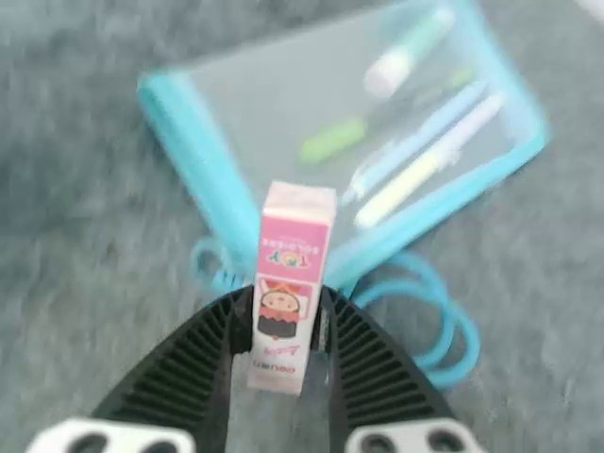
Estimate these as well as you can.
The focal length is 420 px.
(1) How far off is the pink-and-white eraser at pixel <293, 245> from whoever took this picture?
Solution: 10.4 cm
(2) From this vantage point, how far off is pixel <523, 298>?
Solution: 23.4 cm
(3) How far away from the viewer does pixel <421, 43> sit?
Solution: 28.4 cm
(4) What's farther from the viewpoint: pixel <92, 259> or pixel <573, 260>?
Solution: Pixel <573, 260>
